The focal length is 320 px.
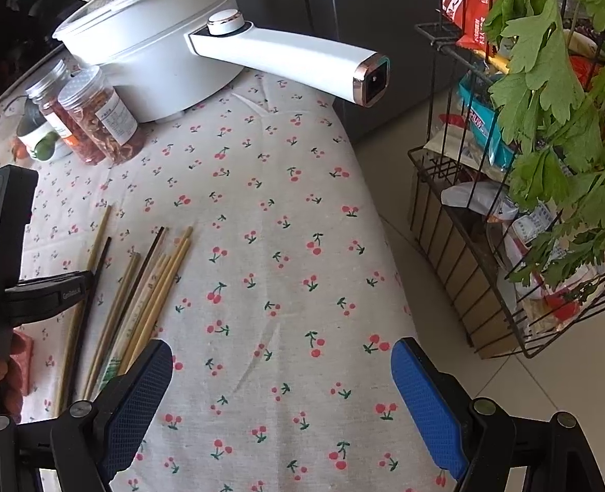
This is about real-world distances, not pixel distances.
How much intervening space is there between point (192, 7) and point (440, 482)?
455 mm

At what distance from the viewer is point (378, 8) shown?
1.376ft

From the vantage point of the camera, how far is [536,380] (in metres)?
0.420

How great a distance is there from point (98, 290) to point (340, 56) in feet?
0.948

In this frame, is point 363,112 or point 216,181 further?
point 363,112

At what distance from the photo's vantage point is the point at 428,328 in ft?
1.616

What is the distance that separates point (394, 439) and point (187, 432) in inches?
5.52

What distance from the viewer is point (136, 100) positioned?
0.306 m

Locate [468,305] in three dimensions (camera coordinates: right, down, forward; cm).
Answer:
(23.3, 8.1, 39.9)

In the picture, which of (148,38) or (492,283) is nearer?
(148,38)

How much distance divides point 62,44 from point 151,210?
1.555ft

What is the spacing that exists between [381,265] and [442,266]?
26.8 cm

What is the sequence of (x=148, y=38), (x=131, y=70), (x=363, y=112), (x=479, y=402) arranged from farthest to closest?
1. (x=363, y=112)
2. (x=131, y=70)
3. (x=148, y=38)
4. (x=479, y=402)

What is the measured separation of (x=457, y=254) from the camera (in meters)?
0.378

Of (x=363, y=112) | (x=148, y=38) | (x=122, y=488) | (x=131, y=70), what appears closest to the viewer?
(x=122, y=488)

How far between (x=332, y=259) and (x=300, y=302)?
39 mm

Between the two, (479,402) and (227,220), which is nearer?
(479,402)

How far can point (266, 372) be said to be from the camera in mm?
203

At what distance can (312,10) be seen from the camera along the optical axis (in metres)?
0.420

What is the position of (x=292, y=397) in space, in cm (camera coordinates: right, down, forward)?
(-0.5, 9.8, 19.1)

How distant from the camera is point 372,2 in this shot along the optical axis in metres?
0.405

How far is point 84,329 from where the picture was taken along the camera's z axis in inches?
9.37

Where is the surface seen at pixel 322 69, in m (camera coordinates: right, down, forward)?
(0.015, -0.126, 0.204)
